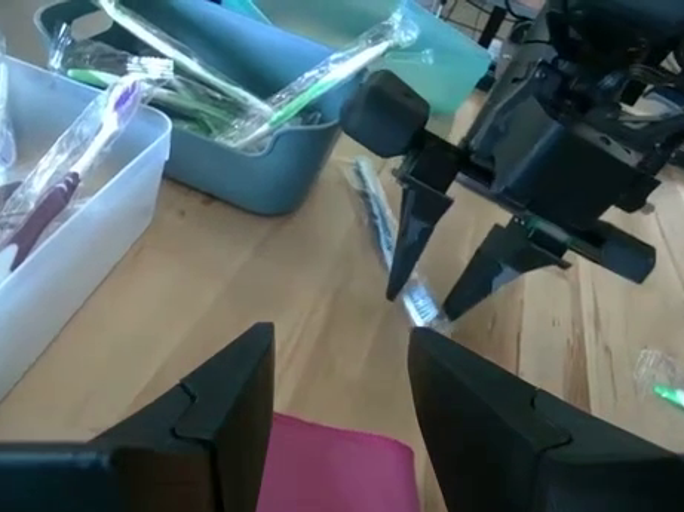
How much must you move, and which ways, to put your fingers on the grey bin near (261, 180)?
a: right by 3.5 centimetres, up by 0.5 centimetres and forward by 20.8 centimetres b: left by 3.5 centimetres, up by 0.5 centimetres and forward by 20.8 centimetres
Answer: b: left by 3.5 centimetres, up by 0.5 centimetres and forward by 20.8 centimetres
